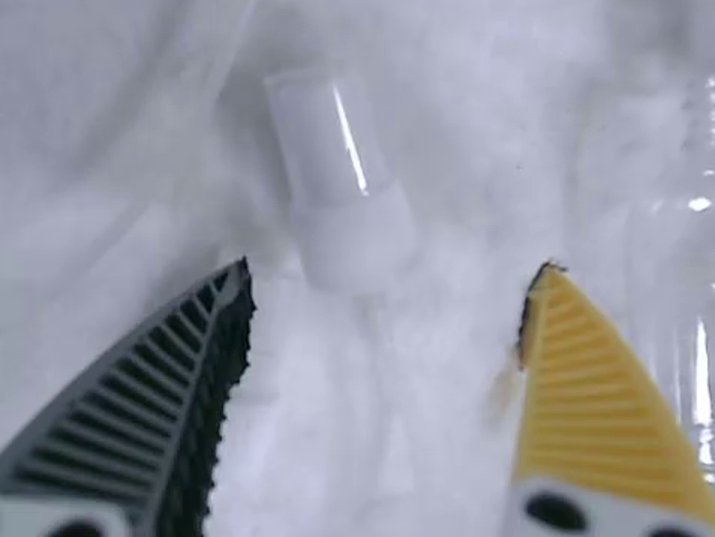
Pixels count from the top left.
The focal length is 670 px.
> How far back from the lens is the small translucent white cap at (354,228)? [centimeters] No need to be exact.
14 centimeters
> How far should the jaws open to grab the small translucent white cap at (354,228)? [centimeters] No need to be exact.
2 centimeters
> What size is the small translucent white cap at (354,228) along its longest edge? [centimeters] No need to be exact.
5 centimeters
